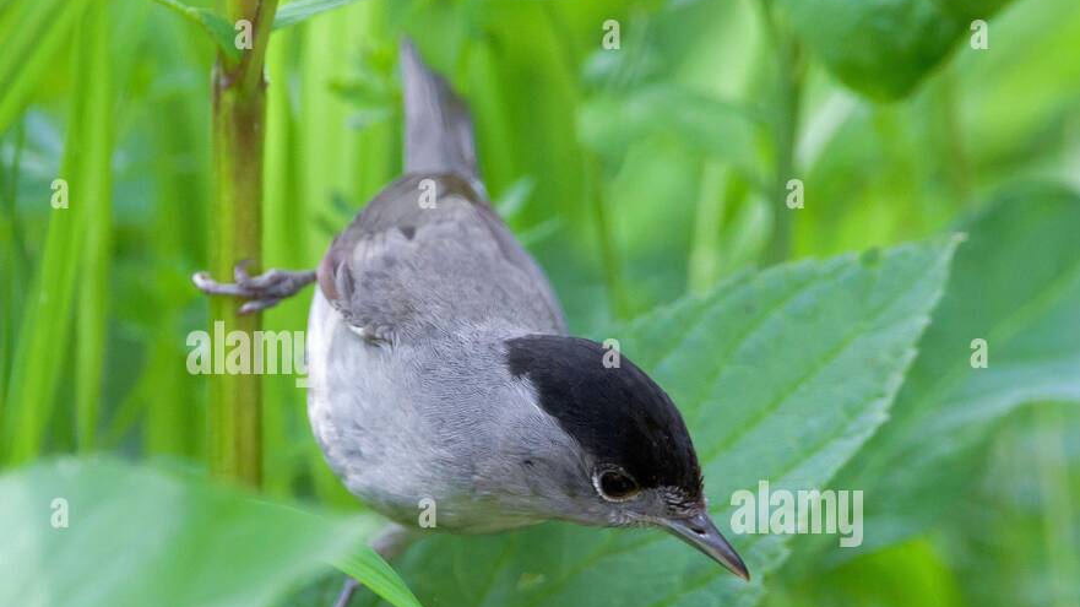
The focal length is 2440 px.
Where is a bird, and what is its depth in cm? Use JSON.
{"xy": [467, 378], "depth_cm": 24.8}
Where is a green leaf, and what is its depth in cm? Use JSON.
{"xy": [652, 587], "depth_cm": 24.7}
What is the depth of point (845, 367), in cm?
24.8
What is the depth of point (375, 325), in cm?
24.7
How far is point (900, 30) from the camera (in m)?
0.24
